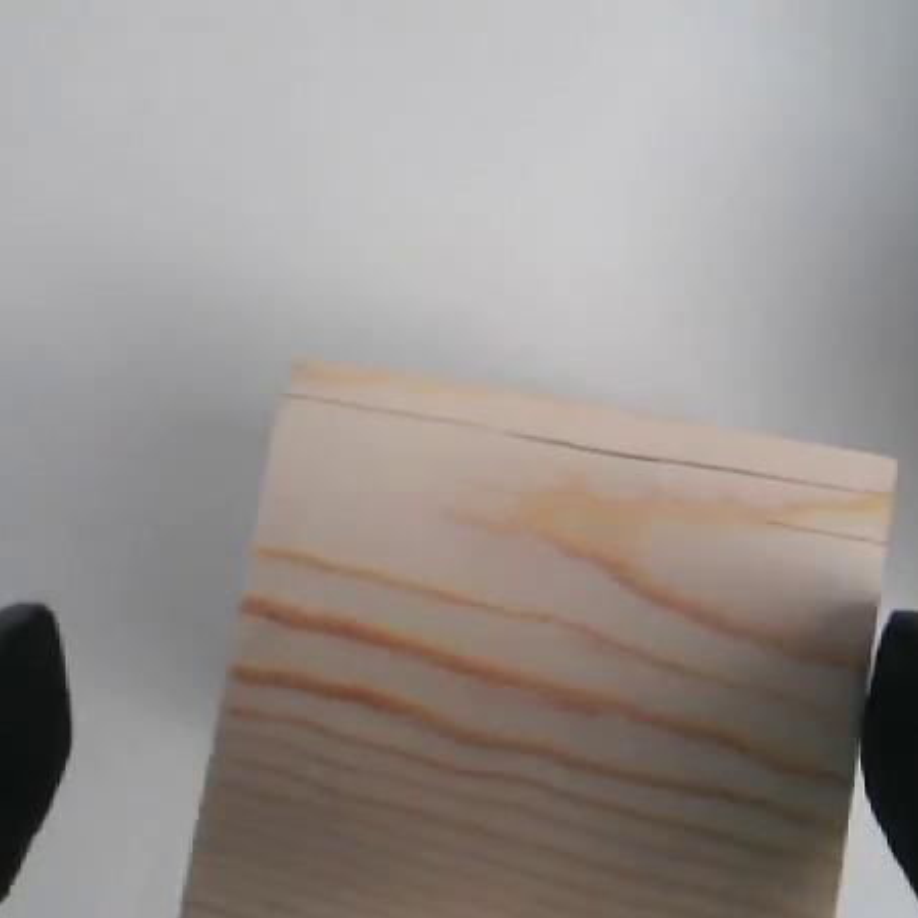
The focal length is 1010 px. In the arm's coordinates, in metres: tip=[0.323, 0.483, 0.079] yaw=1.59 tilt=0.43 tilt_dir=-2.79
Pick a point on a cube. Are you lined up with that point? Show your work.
Cube: at (558, 677)
Spot straight below the gripper: (466, 734)
Gap right in the picture ≈ 0.010 m
Gap up in the picture ≈ 0.009 m
Picture right, in the arm's axes = (cos(yaw), sin(yaw)) = (cos(1.59), sin(1.59)) = (-0.019, 1.000)
Picture up, in the arm's axes = (-sin(yaw), cos(yaw)) = (-1.000, -0.019)
Move = gap right × picture right + gap up × picture up = 0.010 × (-0.019, 1.000) + 0.009 × (-1.000, -0.019) = (-0.009, 0.010) m
Target = tip + move = (0.323, 0.483) + (-0.009, 0.010) = (0.314, 0.493) m
Distance to move = √((-0.009)² + 0.010²) = 0.013 m
Lined up (within 0.02 m)? 0.013 < 0.02, so yes
